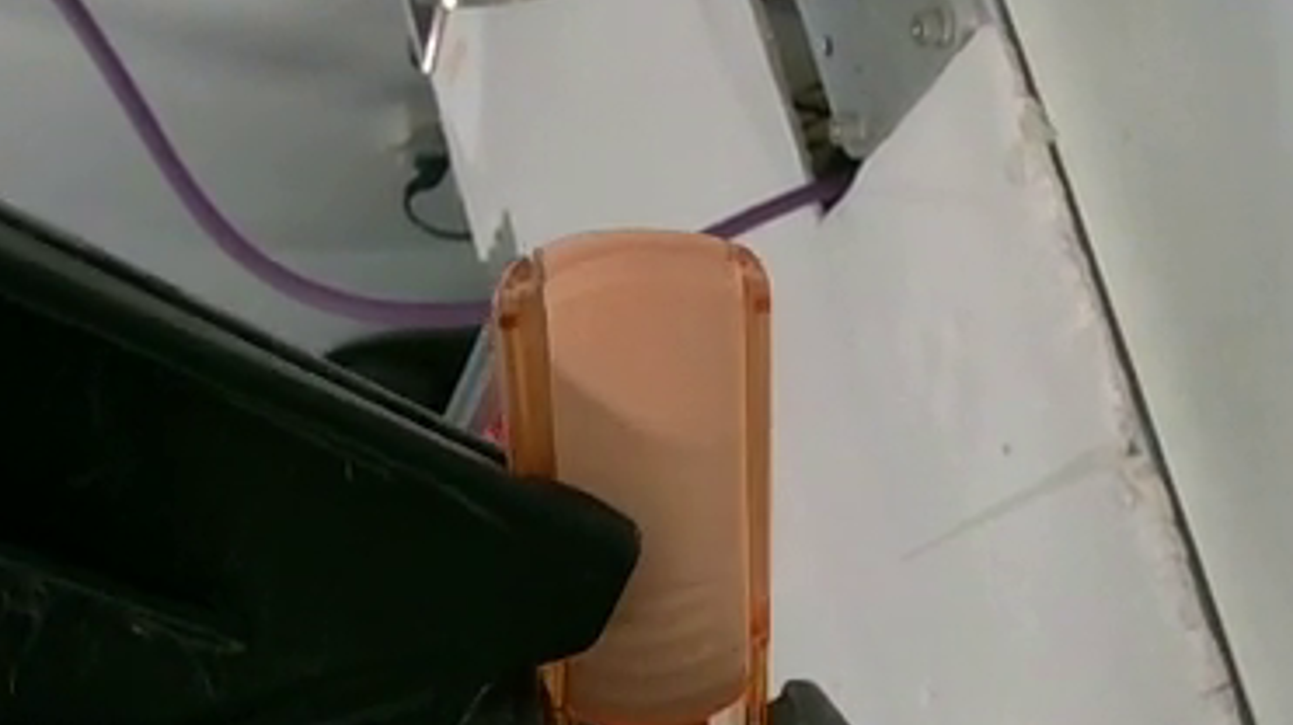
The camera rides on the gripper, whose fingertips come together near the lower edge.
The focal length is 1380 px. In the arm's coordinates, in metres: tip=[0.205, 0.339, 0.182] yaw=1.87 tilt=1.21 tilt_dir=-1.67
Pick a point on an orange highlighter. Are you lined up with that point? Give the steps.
Orange highlighter: at (636, 336)
Going straight down, the gripper lands: right of the picture
Gap right in the picture: about -0.001 m
Gap up in the picture: about 0.042 m
Picture right, in the arm's axes = (cos(yaw), sin(yaw)) = (cos(1.87), sin(1.87)) = (-0.295, 0.956)
Picture up, in the arm's axes = (-sin(yaw), cos(yaw)) = (-0.956, -0.295)
Move = gap right * picture right + gap up * picture up = -0.001 * (-0.295, 0.956) + 0.042 * (-0.956, -0.295) = (-0.040, -0.013) m
Goal = tip + move = (0.205, 0.339) + (-0.040, -0.013) = (0.165, 0.326) m
Distance to move = sqrt((-0.040)^2 + (-0.013)^2) = 0.042 m
Lined up (within 0.02 m)? 0.042 >= 0.02, so no
